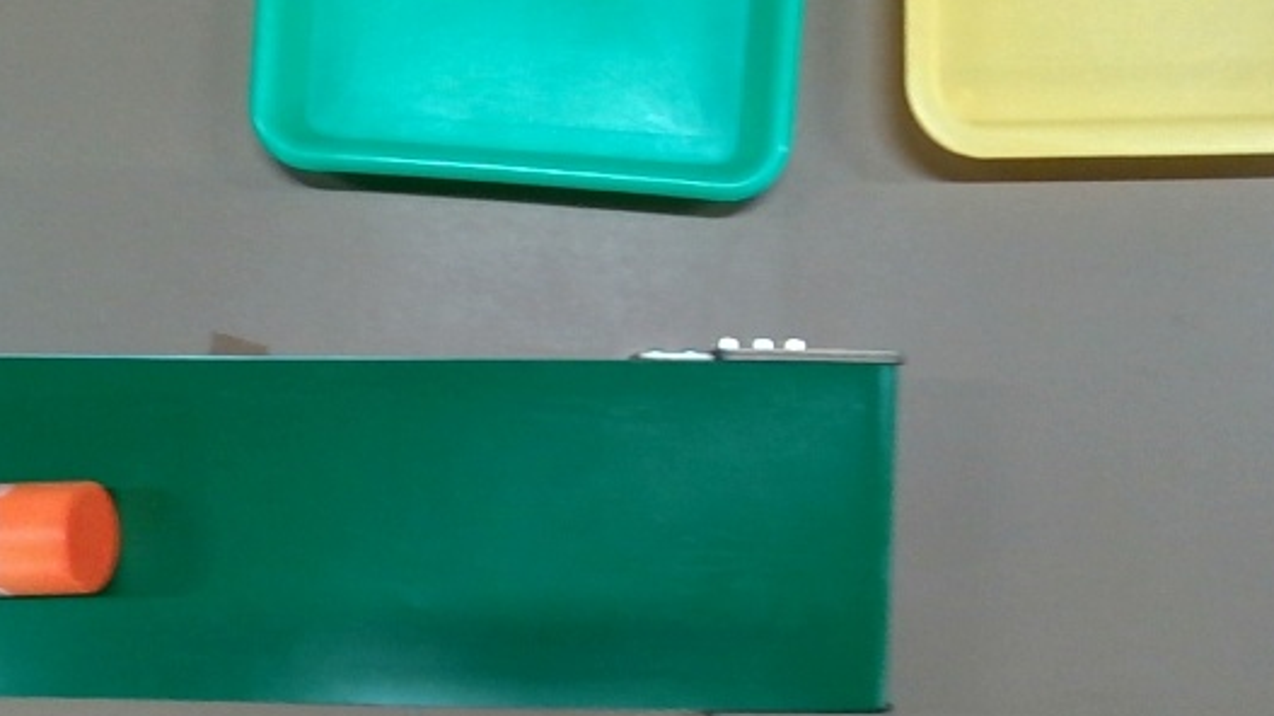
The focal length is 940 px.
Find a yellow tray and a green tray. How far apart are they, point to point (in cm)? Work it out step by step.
Yellow tray: pixel (1086, 15), depth ≈ 44.6 cm
Green tray: pixel (518, 32), depth ≈ 45.3 cm
Offset across the image ≈ 27.4 cm
Depth offset = 45.3 − 44.6 = 0.7 cm
Total distance = √(offset across the image² + depth offset²) = √(27.4² + 0.7²) = 27.4 cm
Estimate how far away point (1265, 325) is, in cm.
45.5
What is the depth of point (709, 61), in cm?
45.3
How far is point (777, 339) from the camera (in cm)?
46.1
